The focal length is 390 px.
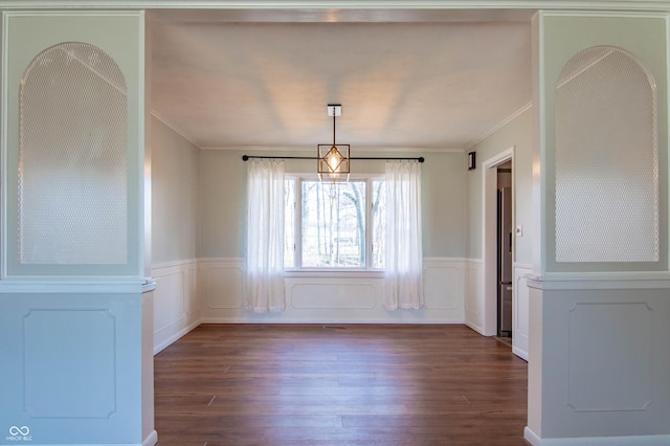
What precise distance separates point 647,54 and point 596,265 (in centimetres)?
125

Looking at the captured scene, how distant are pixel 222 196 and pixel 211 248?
29.8 inches

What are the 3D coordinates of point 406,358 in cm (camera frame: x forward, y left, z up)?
(399, -73, -137)

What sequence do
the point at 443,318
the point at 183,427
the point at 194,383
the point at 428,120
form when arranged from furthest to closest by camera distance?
the point at 443,318
the point at 428,120
the point at 194,383
the point at 183,427

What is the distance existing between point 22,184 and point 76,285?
643 millimetres

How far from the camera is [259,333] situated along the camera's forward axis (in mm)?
5027

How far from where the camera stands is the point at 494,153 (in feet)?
15.3

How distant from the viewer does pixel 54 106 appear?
7.21 feet

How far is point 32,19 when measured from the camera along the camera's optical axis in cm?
218

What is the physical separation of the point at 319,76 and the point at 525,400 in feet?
9.59

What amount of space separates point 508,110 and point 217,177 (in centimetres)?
382

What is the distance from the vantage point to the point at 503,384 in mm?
3297

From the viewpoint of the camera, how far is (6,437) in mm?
2146

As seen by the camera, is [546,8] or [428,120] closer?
[546,8]

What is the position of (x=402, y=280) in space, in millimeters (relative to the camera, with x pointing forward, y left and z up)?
(5504, -944, -797)

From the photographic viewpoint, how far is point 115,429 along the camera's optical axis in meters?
2.14

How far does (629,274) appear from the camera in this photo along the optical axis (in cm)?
223

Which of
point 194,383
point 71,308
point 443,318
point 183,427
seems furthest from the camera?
point 443,318

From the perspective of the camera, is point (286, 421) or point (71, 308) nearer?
point (71, 308)

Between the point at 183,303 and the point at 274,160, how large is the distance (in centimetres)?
223

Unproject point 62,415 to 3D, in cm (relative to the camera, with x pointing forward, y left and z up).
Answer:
(215, 149, -105)

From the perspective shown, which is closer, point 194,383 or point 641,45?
point 641,45

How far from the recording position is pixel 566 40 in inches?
87.3
